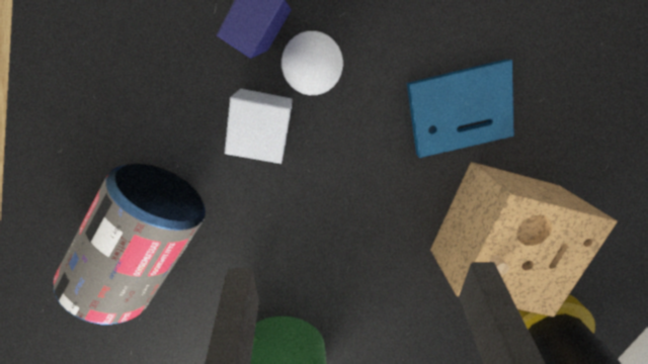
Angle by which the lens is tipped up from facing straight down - 23 degrees
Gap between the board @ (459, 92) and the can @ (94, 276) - 18.0 cm
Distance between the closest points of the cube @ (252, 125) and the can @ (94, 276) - 5.3 cm
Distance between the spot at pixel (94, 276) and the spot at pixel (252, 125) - 15.5 cm
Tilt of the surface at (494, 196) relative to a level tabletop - 90 degrees
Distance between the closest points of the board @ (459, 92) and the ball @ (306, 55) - 5.6 cm
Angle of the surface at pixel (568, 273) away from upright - 90 degrees
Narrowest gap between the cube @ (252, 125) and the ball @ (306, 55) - 1.1 cm
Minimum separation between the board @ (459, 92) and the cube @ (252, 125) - 9.1 cm
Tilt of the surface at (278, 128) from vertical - 90 degrees
